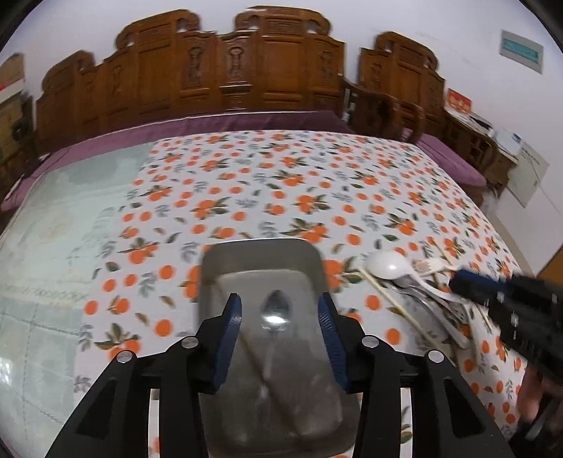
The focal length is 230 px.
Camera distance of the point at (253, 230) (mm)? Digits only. 317
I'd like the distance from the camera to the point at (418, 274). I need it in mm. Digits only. 280
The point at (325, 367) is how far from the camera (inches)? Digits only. 7.5
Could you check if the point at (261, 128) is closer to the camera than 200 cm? yes
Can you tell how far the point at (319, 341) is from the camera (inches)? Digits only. 8.4
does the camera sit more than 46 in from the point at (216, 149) no
